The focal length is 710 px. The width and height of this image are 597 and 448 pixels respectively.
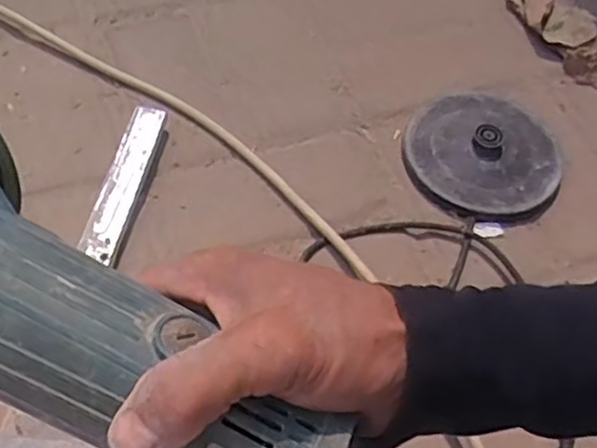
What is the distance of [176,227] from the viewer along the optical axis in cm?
61.6

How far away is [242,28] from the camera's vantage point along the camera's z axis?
0.76m

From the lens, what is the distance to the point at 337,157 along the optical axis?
2.183ft

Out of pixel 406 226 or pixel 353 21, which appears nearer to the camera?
pixel 406 226

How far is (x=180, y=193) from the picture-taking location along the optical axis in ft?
2.08

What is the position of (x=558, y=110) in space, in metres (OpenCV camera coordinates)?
(0.263, -0.115, 0.711)

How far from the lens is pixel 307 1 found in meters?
0.80

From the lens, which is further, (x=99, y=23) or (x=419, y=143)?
(x=99, y=23)

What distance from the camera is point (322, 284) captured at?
0.27 meters

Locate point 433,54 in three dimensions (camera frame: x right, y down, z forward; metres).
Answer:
(0.147, -0.185, 0.767)

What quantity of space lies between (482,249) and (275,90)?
256mm

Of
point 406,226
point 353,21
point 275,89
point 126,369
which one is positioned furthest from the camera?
point 353,21

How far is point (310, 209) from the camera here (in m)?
0.62

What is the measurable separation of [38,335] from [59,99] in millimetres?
501

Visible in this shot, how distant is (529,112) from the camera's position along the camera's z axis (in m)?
0.70

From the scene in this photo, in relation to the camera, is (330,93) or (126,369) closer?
(126,369)

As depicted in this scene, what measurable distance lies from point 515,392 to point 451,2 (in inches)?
24.11

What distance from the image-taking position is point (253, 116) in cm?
67.6

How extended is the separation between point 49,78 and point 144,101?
0.344 feet

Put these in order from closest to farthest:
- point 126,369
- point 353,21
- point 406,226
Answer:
point 126,369
point 406,226
point 353,21

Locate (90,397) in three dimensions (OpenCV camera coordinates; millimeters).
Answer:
(-72, 60, 247)

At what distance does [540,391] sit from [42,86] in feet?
1.92

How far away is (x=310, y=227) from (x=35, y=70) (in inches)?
13.22
